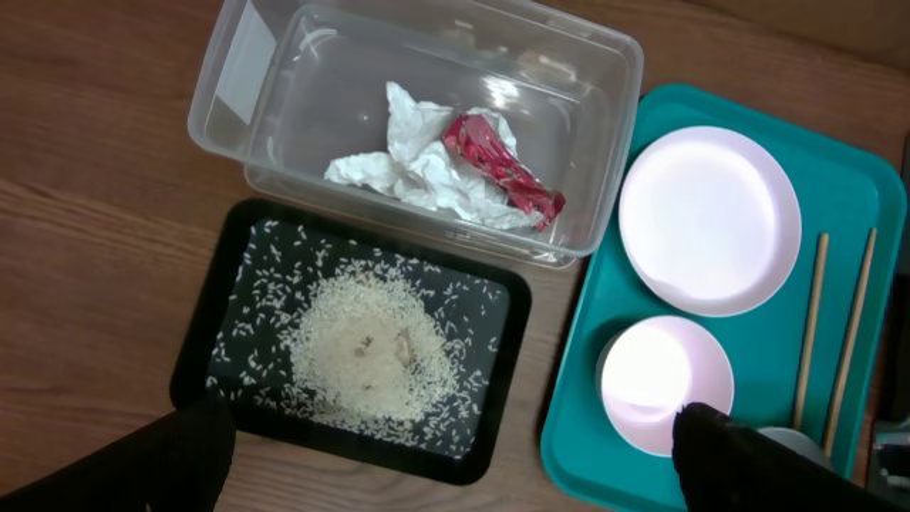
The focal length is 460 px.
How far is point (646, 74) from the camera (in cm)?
47.9
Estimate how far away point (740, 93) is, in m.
0.488
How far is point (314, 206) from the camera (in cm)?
43.0
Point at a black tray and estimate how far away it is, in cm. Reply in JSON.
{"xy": [459, 470], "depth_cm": 41.8}
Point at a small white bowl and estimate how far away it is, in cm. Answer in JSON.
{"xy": [664, 370], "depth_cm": 44.6}
